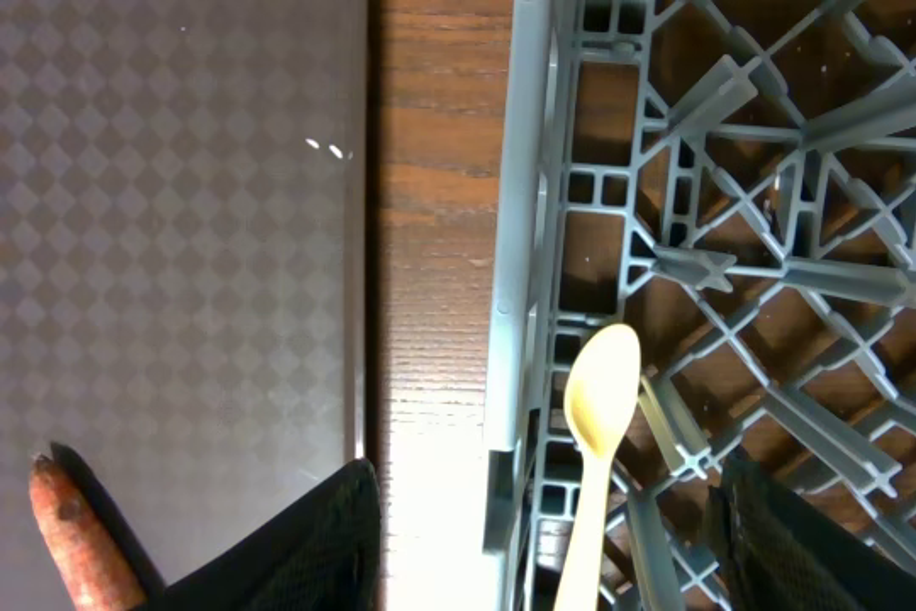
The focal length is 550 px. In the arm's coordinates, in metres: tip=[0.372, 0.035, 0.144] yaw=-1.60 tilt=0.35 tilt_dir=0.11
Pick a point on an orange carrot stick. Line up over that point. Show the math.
Orange carrot stick: pixel (95, 571)
Going straight down, the gripper lands at: (555, 360)
Error right in the image: about -0.213 m
Error up in the image: about -0.103 m
Image right, in the arm's axes = (cos(yaw), sin(yaw)) = (cos(-1.60), sin(-1.60)) = (-0.029, -1.000)
Image up, in the arm's axes = (-sin(yaw), cos(yaw)) = (1.000, -0.029)
Move = error right * image right + error up * image up = -0.213 * (-0.029, -1.000) + (-0.103) * (1.000, -0.029) = (-0.097, 0.216) m
Goal = tip + move = (0.372, 0.035) + (-0.097, 0.216) = (0.275, 0.251) m
Length of the move = sqrt((-0.097)^2 + 0.216^2) = 0.237 m
Lined up already (within 0.02 m)? 0.237 >= 0.02, so no
